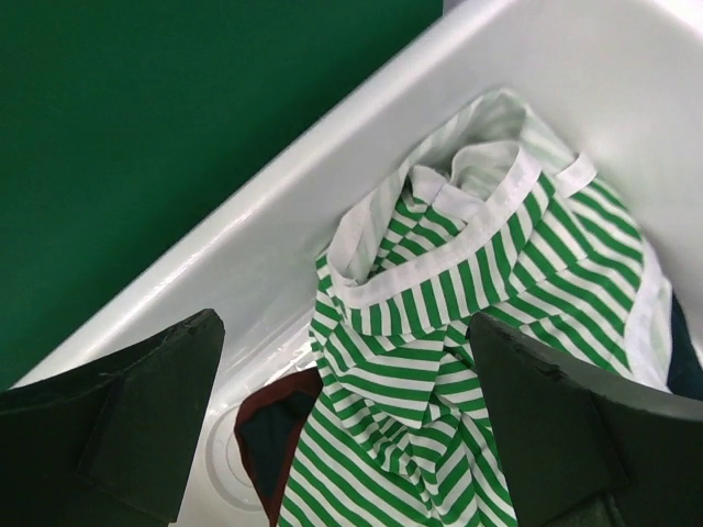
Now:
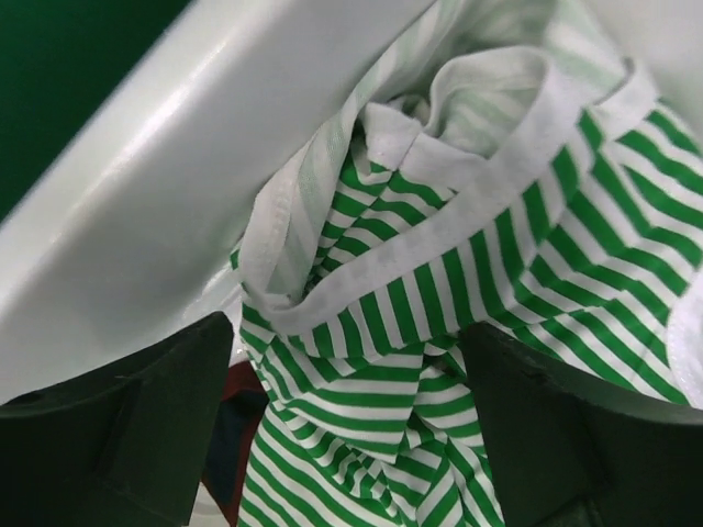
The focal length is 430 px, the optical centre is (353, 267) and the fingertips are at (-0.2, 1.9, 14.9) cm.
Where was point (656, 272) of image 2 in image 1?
[607, 290]
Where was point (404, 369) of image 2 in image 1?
[429, 351]
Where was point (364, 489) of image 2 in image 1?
[393, 460]
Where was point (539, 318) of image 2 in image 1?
[528, 319]
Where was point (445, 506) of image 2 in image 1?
[457, 474]
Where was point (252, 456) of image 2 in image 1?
[300, 442]
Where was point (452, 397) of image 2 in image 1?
[463, 378]
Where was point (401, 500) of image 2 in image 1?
[423, 461]
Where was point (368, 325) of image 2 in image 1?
[407, 312]
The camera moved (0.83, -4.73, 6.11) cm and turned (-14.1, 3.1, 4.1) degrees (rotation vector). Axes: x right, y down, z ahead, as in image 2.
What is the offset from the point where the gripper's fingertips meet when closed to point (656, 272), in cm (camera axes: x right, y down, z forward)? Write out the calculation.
Same point in image 1: (607, 290)
Lens distortion: small
With the camera's turn undone = (607, 290) rotated by (14.1, -3.1, -4.1) degrees = (579, 167)
Parallax in y = 167 - 272 = -105 px
Pixels from centre = 167 - 267 = -100 px
Depth = (focal length * move down - pixels from centre * move ahead) / parallax = (430 * (-4.73) - (-100) * 6.11) / (-105) = (-2033.9 - (-611)) / (-105) = -1422.9 / (-105) = 13.6 cm
Right of the camera: about 9.8 cm
Down from the camera: about 0.2 cm
Offset = (right, down, depth) - fingertips = (9.8, 0.2, 13.6) - (-0.2, 1.9, 14.9) = (10.0, -1.7, -1.3) cm
Between the fingers? no
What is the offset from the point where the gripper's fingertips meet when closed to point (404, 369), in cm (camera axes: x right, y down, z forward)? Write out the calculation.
Same point in image 1: (429, 351)
Lens distortion: small
With the camera's turn undone = (429, 351) rotated by (14.1, -3.1, -4.1) degrees = (406, 239)
Parallax in y = 239 - 369 = -130 px
Pixels from centre = 239 - 267 = -28 px
Depth = (focal length * move down - pixels from centre * move ahead) / parallax = (430 * (-4.73) - (-28) * 6.11) / (-130) = (-2033.9 - (-171.08)) / (-130) = -1862.82 / (-130) = 14.3 cm
Right of the camera = (x - centre x) * depth / focal length = (404 - 353) * 14.3 / 430 = 1.7 cm
Down from the camera = (y - centre y) * depth / focal length = (369 - 267) * 14.3 / 430 = 3.4 cm
Offset = (right, down, depth) - fingertips = (1.7, 3.4, 14.3) - (-0.2, 1.9, 14.9) = (1.9, 1.5, -0.6) cm
Between the fingers? yes
